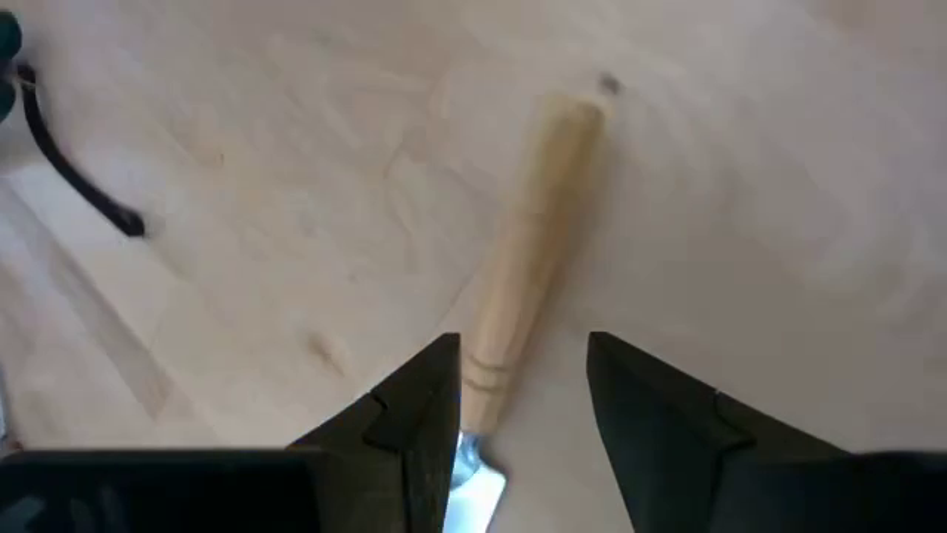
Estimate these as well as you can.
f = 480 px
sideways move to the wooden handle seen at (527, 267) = right: 0.3cm
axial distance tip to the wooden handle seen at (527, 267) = 2.7cm
